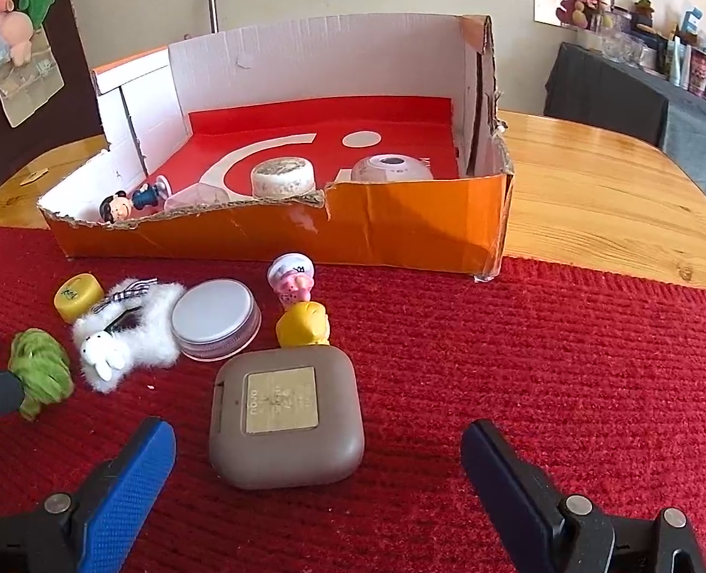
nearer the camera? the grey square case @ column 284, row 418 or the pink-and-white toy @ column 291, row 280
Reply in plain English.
The grey square case is nearer.

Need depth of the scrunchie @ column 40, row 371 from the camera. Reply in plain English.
117 mm or so.

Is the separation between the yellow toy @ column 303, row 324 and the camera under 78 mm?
No

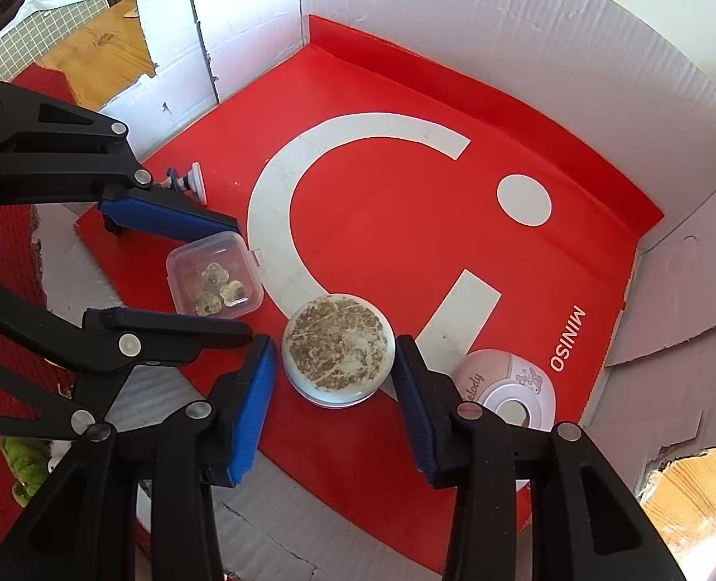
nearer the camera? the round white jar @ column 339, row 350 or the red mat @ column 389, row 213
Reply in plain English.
The round white jar is nearer.

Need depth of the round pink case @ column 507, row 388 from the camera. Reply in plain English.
102 mm or so.

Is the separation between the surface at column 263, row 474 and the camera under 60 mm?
No

